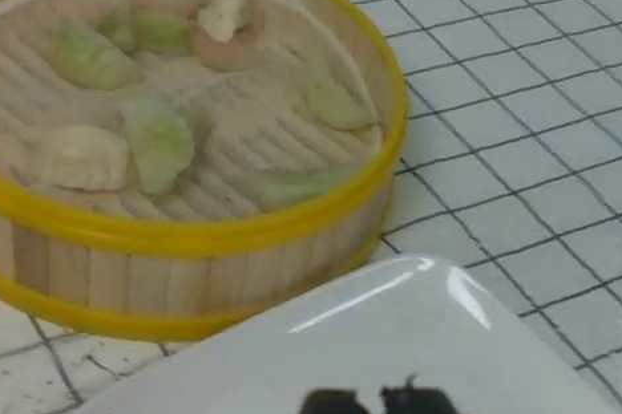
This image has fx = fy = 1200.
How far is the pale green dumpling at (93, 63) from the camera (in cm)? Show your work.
Actual size: about 4.5 cm
Opposite edges: (55, 40), (128, 84)
Apparent size = sqrt((128 - 55)^2 + (84 - 40)^2) = 85 px
Depth = focal length * actual size / apparent size = 1200 * 4.5 / 85 = 63.5 cm
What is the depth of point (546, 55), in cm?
82.5
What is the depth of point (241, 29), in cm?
68.5
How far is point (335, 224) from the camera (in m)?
0.571
